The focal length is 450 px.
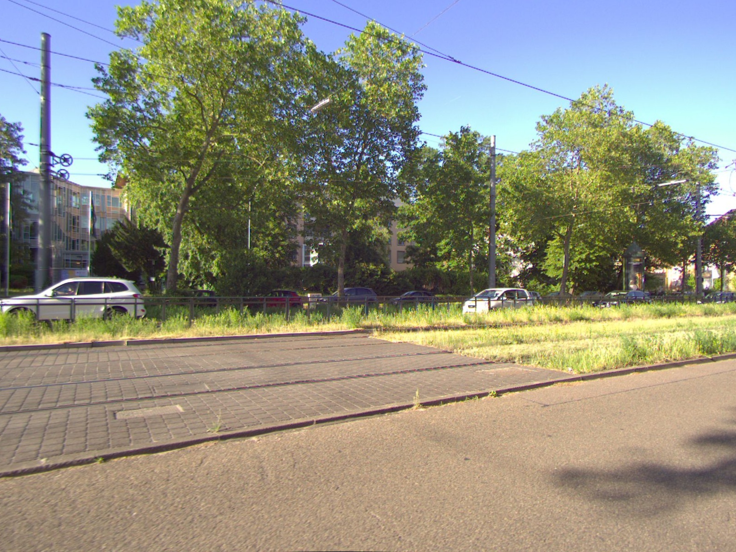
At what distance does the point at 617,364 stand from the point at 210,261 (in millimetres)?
35682

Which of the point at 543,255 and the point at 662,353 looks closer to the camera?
the point at 662,353

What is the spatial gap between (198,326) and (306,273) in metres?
31.2

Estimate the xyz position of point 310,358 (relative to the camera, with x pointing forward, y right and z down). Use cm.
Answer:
(815, -106, 144)

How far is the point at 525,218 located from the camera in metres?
36.7

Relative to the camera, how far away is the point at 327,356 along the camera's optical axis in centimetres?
841

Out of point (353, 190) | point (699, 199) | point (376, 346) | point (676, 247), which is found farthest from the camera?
point (699, 199)

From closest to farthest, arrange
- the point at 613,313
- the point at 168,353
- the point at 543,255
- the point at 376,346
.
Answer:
the point at 168,353 → the point at 376,346 → the point at 613,313 → the point at 543,255

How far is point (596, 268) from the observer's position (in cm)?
6114

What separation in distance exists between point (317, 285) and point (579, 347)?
34145mm

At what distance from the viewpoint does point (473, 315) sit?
1592 centimetres

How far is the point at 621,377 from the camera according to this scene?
24.1 ft

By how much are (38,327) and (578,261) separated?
54.3 m

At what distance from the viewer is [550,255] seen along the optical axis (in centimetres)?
5645

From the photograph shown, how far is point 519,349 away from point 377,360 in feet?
10.3

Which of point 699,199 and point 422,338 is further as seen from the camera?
point 699,199

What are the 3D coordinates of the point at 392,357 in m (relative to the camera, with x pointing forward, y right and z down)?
(8.24, 0.43, 1.43)

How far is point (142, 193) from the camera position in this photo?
34.6 metres

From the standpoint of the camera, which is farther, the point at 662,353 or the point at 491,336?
the point at 491,336

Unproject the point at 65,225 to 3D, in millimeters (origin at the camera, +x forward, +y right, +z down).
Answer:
(65353, -45219, -7221)

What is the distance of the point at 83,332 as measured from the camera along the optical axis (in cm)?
970

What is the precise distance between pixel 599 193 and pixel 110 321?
3597 centimetres

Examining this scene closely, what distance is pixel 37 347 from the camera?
337 inches
